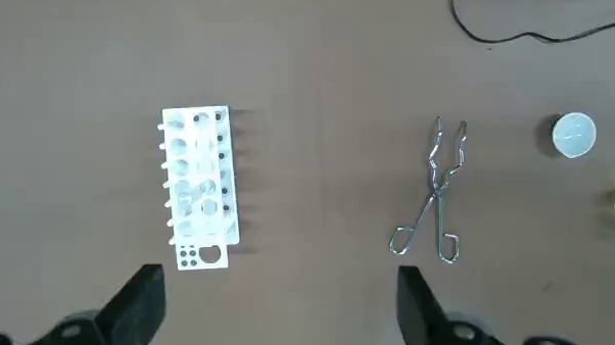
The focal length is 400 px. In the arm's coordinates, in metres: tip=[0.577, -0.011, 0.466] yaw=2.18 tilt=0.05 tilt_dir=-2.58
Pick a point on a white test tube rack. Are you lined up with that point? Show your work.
White test tube rack: pixel (198, 189)
Where the gripper would land: (304, 151)
Gap right in the image ≈ -0.140 m
Gap up in the image ≈ -0.041 m
Image right, in the arm's axes = (cos(yaw), sin(yaw)) = (cos(2.18), sin(2.18)) = (-0.572, 0.820)
Image up, in the arm's axes = (-sin(yaw), cos(yaw)) = (-0.820, -0.572)
Move = gap right · image right + gap up · image up = -0.140 · (-0.572, 0.820) + (-0.041) · (-0.820, -0.572) = (0.114, -0.091) m
Target = tip + move = (0.577, -0.011) + (0.114, -0.091) = (0.691, -0.102) m
Length of the move = √(0.114² + (-0.091)²) = 0.146 m
Lined up (within 0.02 m)? 0.146 ≥ 0.02, so no
